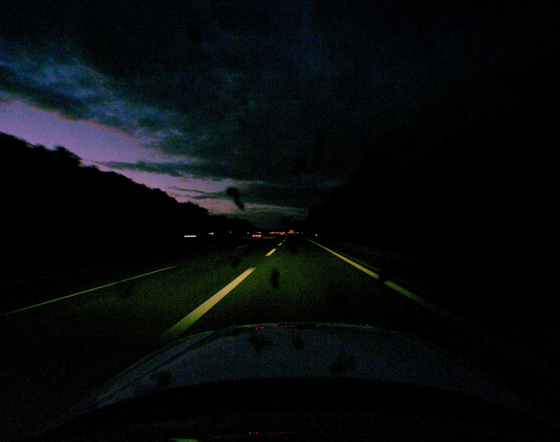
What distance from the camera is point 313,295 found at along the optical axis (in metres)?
5.66

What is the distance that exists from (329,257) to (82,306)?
11.2 metres

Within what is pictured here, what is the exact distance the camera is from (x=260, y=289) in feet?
21.3

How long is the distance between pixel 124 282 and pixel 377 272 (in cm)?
856

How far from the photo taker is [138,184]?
67.0m

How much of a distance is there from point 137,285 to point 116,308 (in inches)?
100

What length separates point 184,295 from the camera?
6.14 m

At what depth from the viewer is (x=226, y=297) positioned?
579 cm

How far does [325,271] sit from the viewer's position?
8.96 m

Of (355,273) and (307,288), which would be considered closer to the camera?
(307,288)

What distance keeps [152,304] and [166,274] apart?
169 inches

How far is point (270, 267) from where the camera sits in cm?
1062

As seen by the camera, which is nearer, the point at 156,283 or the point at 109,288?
the point at 109,288

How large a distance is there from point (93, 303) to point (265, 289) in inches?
152

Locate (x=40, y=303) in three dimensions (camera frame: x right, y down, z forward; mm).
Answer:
(-5434, 1862, 5793)

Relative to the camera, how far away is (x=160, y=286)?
7.13 m

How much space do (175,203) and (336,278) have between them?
83.4 meters

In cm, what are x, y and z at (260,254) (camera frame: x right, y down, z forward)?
(-136, 232, 1687)

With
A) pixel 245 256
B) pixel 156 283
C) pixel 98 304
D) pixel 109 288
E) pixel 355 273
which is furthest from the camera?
pixel 245 256

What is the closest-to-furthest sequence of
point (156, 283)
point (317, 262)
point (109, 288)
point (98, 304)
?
point (98, 304) → point (109, 288) → point (156, 283) → point (317, 262)

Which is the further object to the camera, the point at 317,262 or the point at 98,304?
the point at 317,262

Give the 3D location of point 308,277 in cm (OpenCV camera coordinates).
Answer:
(97, 188, 802)

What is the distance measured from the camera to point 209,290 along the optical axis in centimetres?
651
